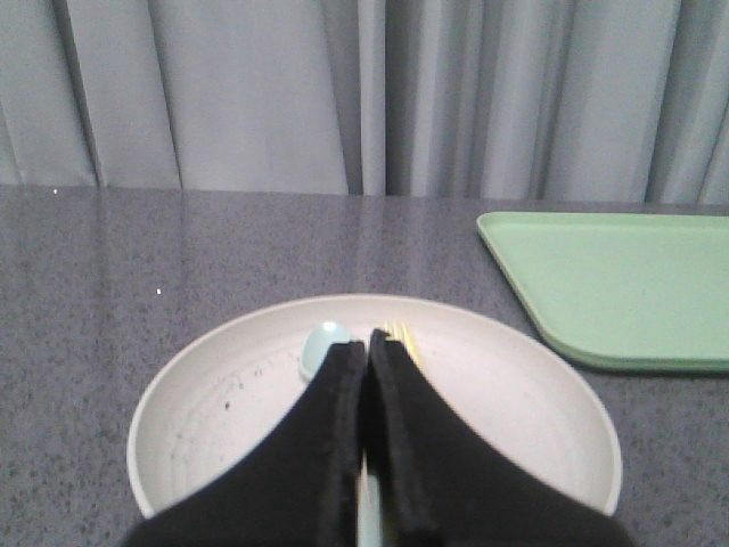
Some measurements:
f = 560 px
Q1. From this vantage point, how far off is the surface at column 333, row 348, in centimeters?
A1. 12 cm

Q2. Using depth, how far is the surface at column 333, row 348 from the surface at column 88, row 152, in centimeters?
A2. 63 cm

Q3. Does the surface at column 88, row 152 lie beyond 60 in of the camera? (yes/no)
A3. No

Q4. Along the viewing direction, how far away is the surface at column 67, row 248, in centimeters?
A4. 47 cm

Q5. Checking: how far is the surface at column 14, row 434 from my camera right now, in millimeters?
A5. 256 mm

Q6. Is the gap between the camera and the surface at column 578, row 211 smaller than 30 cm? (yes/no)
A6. No

